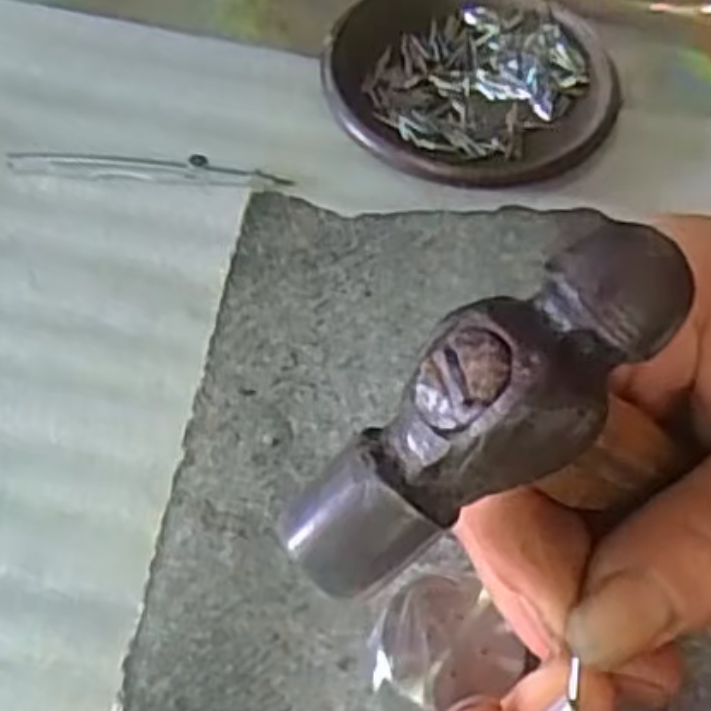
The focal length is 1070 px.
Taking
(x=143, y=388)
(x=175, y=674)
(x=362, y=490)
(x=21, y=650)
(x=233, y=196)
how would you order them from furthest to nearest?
(x=233, y=196)
(x=143, y=388)
(x=21, y=650)
(x=175, y=674)
(x=362, y=490)

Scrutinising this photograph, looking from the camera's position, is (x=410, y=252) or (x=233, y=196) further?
(x=233, y=196)

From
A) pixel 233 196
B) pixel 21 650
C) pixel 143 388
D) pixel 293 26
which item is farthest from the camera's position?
pixel 293 26

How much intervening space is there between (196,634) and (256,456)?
52 mm

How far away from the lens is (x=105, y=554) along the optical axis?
0.323 meters

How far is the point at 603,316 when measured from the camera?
0.442ft

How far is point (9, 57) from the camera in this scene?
431 mm

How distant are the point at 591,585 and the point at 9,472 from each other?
0.731 ft

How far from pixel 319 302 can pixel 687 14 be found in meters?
0.277

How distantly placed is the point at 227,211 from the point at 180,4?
0.389 ft

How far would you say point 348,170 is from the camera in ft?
1.359

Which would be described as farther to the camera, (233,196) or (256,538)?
(233,196)

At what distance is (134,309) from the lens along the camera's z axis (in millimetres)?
376

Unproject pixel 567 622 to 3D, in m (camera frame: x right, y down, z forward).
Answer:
(0.033, 0.042, 0.166)

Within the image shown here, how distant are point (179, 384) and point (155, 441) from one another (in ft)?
0.077

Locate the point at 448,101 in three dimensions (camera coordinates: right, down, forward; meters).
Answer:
(0.037, -0.102, 0.437)

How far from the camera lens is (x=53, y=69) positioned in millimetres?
430

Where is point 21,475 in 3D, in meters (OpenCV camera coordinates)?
(-0.107, 0.038, 0.334)

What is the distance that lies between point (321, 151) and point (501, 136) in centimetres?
7.1

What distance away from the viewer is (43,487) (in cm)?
33.3

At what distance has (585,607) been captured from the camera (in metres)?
0.166

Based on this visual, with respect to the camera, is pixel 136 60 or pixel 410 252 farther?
pixel 136 60

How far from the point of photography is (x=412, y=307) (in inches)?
12.55
